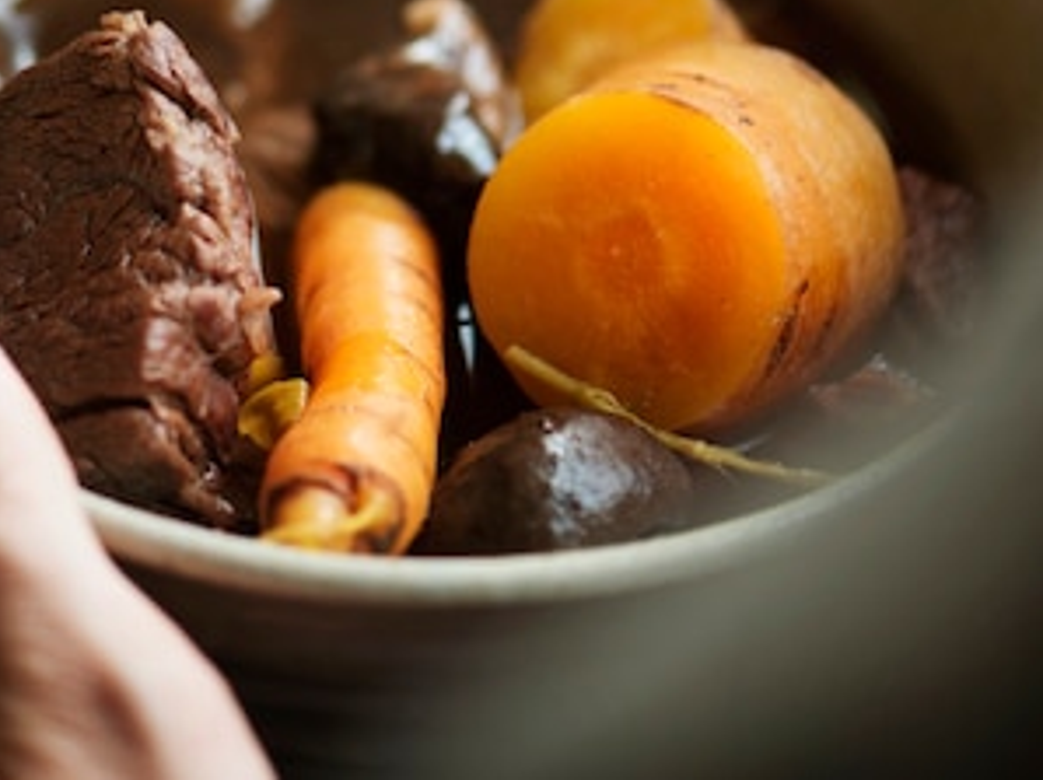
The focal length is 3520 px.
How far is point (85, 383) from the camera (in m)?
0.272
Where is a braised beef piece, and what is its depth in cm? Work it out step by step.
Pixel: (106, 260)
Endpoints: (36, 64), (215, 526)
Span in the image = √((215 − 36)² + (526 − 64)²) = 495 px
Physical span ≈ 3.9 cm
Distance from the camera = focal length × physical span ÷ span in the image = 3520 × 3.9 ÷ 495 = 27.7 cm
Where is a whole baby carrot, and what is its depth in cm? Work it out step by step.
Pixel: (362, 376)
Endpoints: (348, 550), (372, 183)
Span in the image = √((372 − 348)² + (550 − 183)²) = 368 px
Physical span ≈ 3.0 cm
Distance from the camera = focal length × physical span ÷ span in the image = 3520 × 3.0 ÷ 368 = 28.7 cm
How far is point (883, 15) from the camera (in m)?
0.329
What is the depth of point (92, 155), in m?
0.281
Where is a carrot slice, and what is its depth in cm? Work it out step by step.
Pixel: (691, 236)
Endpoints: (474, 295), (894, 176)
Span in the image = √((894 − 474)² + (295 − 176)²) = 437 px
Physical span ≈ 3.6 cm
Distance from the camera = focal length × physical span ÷ span in the image = 3520 × 3.6 ÷ 437 = 29.0 cm
